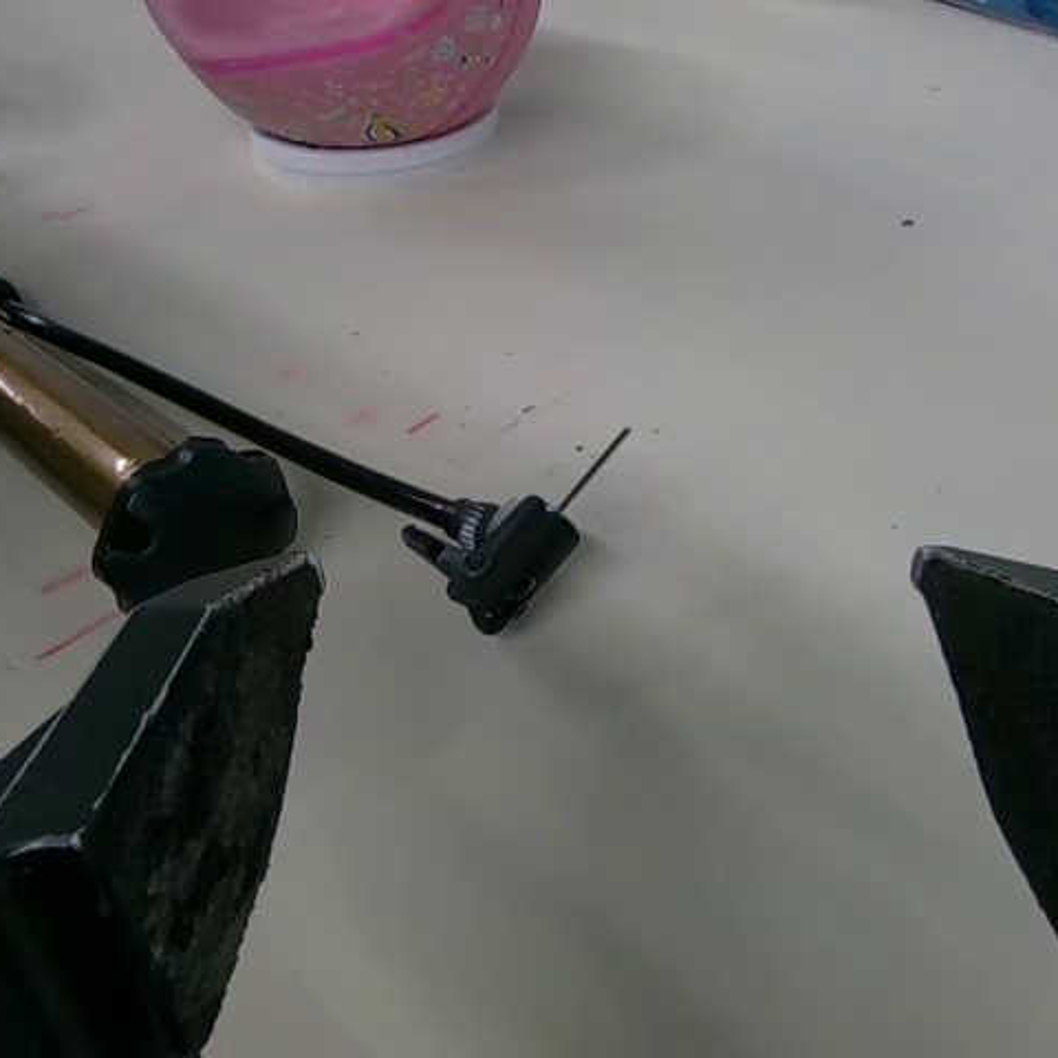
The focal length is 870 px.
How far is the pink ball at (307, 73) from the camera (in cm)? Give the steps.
Real span ≈ 12.8 cm
Opposite edges: (195, 73), (510, 73)
Span in pixels = 510 - 195 = 315 px
Depth = focal length * real span / span in pixels = 870 * 12.8 / 315 = 35.4 cm
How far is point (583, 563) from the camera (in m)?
0.205
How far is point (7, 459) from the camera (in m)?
0.246
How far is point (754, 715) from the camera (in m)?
0.169
